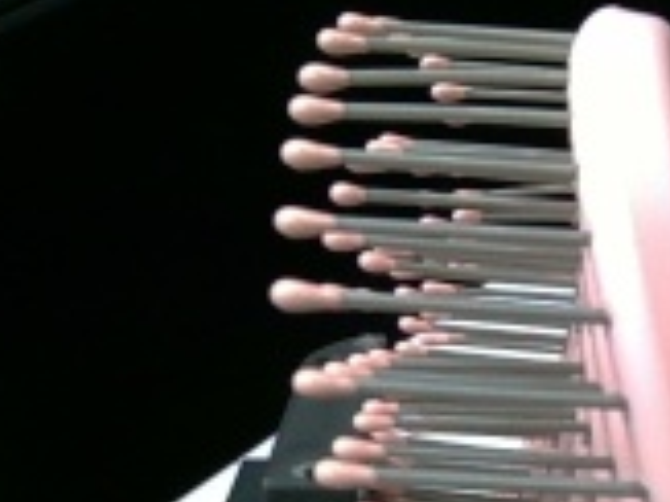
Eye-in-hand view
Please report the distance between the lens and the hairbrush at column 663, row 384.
approx. 6.2 centimetres

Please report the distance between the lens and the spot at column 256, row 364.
approx. 114.0 centimetres

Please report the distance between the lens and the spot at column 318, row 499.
approx. 7.6 centimetres

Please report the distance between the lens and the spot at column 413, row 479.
approx. 7.2 centimetres

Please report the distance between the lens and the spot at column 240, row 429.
approx. 113.8 centimetres

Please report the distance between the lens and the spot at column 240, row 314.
approx. 112.7 centimetres

